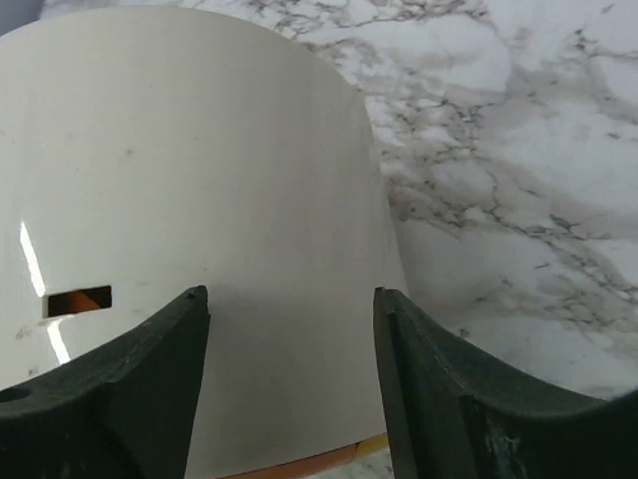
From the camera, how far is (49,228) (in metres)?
0.157

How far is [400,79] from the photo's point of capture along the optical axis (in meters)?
0.375

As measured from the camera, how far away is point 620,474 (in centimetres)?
4.0

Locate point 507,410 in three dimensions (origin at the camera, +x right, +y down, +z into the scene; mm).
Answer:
(21, 19, 55)

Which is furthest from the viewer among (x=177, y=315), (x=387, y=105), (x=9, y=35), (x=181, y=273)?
(x=387, y=105)

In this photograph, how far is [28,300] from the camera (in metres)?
0.153

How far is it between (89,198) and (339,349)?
9.9cm

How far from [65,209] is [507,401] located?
144mm

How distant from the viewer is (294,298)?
17.3 cm

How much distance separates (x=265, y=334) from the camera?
0.542ft

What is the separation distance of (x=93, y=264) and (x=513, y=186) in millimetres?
264

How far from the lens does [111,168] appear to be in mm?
162

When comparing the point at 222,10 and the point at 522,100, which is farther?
the point at 222,10

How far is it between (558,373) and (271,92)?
23.7 cm

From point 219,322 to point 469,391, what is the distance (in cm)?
10.2

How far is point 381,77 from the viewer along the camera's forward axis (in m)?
0.383

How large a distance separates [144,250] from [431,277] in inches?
9.05

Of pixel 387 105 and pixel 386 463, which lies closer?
pixel 386 463

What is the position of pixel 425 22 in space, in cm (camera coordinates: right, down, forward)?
(8.0, -16.2, 37.0)

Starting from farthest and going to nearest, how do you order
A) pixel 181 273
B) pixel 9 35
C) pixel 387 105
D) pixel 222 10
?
pixel 222 10, pixel 387 105, pixel 9 35, pixel 181 273

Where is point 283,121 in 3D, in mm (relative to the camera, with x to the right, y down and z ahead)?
(-13, -44, 188)

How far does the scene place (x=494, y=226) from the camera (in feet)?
1.073

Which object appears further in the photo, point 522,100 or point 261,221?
point 522,100
